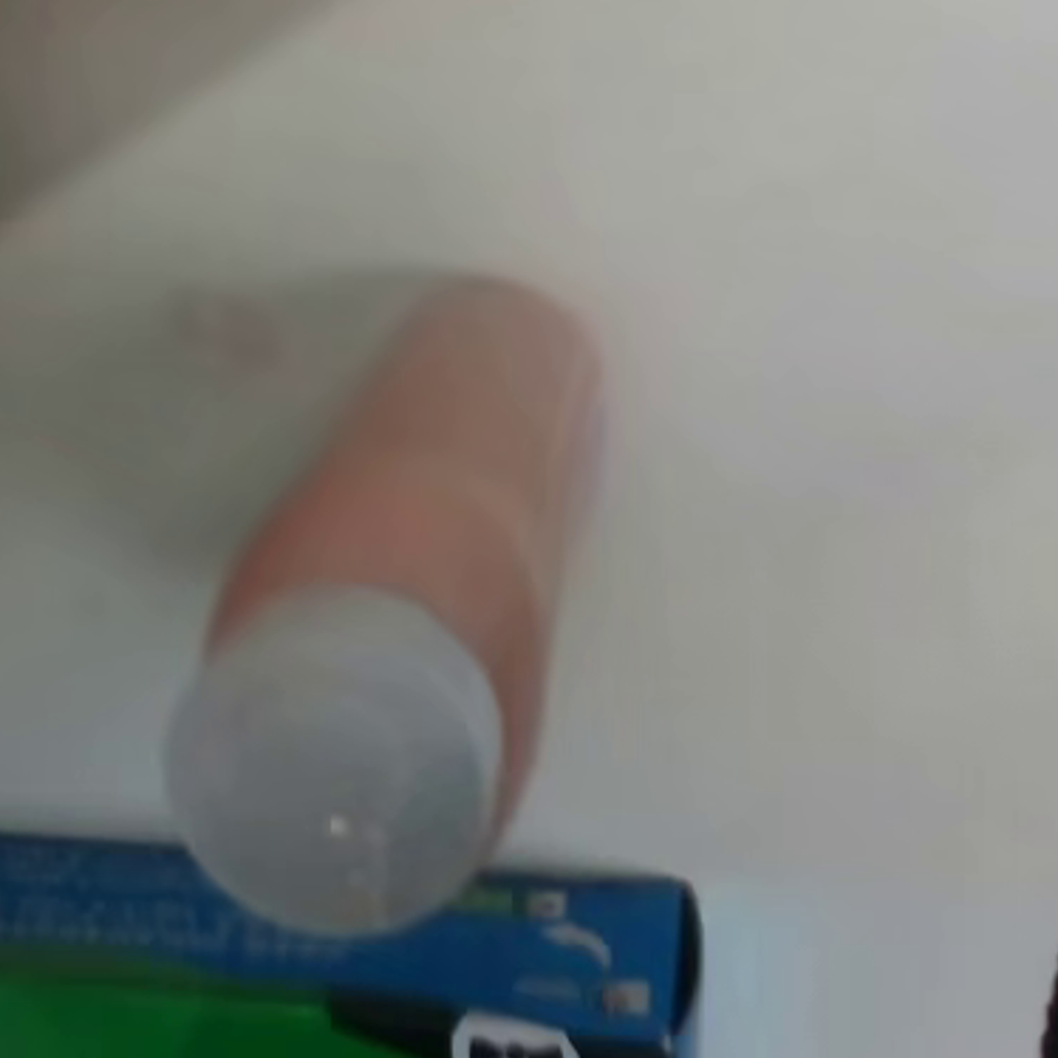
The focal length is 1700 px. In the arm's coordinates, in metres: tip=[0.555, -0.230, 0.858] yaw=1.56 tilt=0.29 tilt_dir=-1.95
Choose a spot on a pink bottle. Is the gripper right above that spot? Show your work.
Pink bottle: at (352, 742)
Going straight down, the gripper lands at: (445, 865)
Error right in the image: about -0.007 m
Error up in the image: about 0.011 m
Image right, in the arm's axes = (cos(yaw), sin(yaw)) = (cos(1.56), sin(1.56)) = (0.011, 1.000)
Image up, in the arm's axes = (-sin(yaw), cos(yaw)) = (-1.000, 0.011)
Move = error right * image right + error up * image up = -0.007 * (0.011, 1.000) + 0.011 * (-1.000, 0.011) = (-0.011, -0.007) m
Target = tip + move = (0.555, -0.230) + (-0.011, -0.007) = (0.544, -0.237) m
Length of the move = sqrt((-0.011)^2 + (-0.007)^2) = 0.013 m
Lined up (within 0.02 m)? 0.013 < 0.02, so yes
